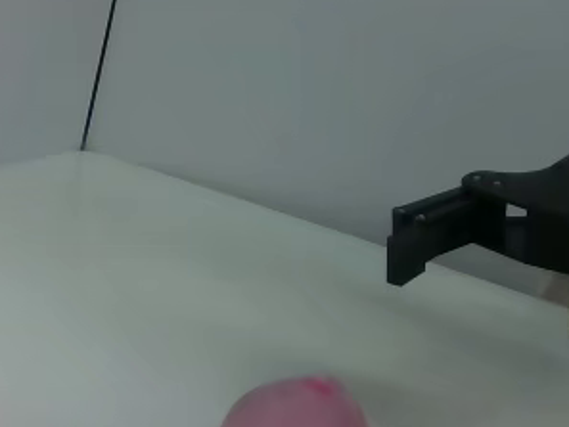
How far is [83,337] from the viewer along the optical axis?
569 mm

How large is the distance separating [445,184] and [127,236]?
0.24 m

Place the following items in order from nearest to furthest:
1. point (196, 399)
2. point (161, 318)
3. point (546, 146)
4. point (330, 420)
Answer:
1. point (330, 420)
2. point (196, 399)
3. point (161, 318)
4. point (546, 146)

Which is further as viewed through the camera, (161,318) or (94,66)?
(94,66)

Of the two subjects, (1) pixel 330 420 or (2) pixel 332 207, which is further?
(2) pixel 332 207

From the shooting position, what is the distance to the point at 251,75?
0.88 metres

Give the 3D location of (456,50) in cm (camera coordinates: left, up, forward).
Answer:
(-11.8, 11.3, 83.5)

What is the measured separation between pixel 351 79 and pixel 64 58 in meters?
0.21

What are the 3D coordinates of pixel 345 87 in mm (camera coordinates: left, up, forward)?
(-44, 92, 862)

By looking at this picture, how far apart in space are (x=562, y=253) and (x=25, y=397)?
0.23 m

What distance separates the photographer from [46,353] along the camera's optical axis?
1.773 ft

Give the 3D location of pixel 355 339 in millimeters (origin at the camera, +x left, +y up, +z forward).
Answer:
(-40, -72, 668)

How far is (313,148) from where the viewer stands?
878 millimetres

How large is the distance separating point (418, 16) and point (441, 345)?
259 mm

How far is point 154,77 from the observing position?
90.4 cm

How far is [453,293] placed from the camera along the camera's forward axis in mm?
806

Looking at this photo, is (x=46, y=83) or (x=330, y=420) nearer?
(x=330, y=420)

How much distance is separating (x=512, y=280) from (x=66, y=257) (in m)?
0.34

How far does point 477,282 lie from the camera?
84.7 cm

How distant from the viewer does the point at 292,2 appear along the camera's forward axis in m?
0.86

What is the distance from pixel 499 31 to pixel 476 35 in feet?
0.05

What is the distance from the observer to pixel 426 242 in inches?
18.55

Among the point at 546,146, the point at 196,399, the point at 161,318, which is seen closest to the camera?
the point at 196,399
